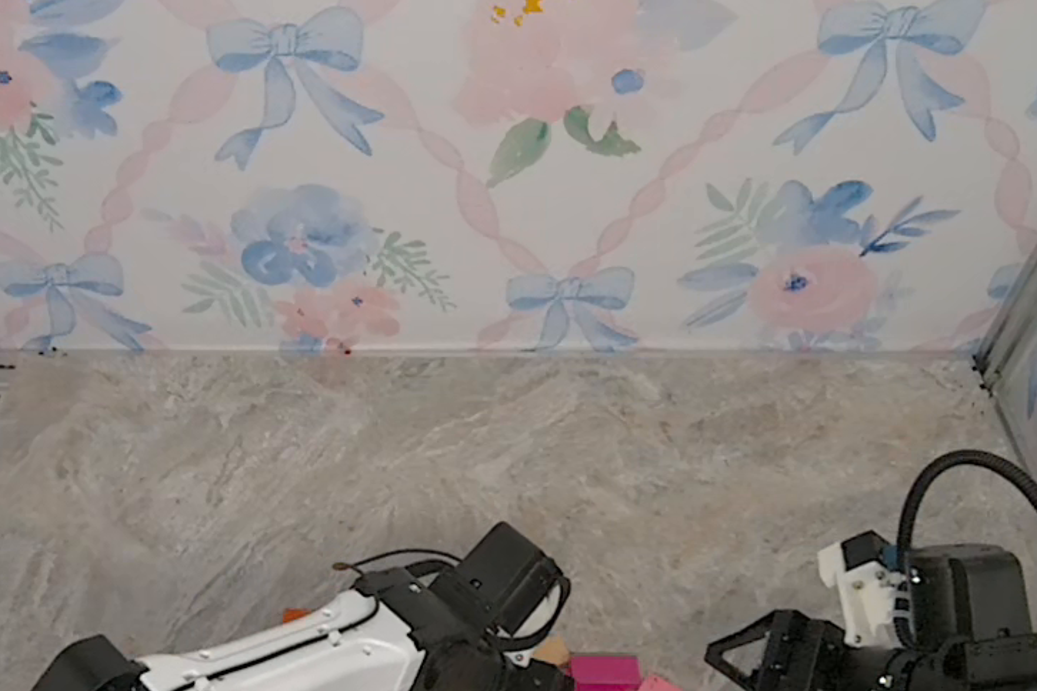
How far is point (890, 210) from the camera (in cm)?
112.8
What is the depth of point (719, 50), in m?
0.989
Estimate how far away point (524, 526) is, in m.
1.092
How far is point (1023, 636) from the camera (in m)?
0.640
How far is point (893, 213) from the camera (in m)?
1.128
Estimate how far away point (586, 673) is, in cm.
96.6
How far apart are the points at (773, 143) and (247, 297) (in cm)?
58.3
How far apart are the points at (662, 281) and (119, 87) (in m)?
0.610
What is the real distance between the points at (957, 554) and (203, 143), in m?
0.775
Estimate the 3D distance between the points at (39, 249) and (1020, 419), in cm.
112.9
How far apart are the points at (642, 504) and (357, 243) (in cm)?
41.5
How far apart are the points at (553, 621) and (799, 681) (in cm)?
17.1
